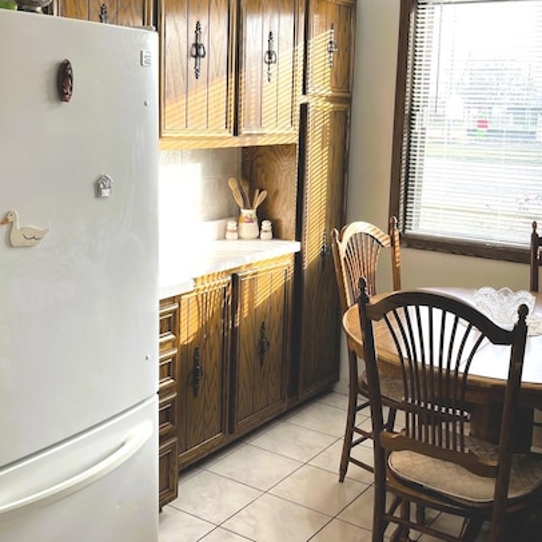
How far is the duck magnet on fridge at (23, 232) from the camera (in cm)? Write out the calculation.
Edge pixels: (0, 220), (39, 243)
True span ≈ 10.2 cm
Span in the image = √((39 − 0)² + (243 − 220)²) = 45 px
Focal length ≈ 760 px
Depth = focal length × true span ÷ span in the image = 760 × 10.2 ÷ 45 = 172.3 cm
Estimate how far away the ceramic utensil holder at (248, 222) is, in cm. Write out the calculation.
Edge pixels: (248, 208), (248, 240)
True span ≈ 15.5 cm
Span in the image = 240 − 208 = 32 px
Depth = focal length × true span ÷ span in the image = 760 × 15.5 ÷ 32 = 368.1 cm
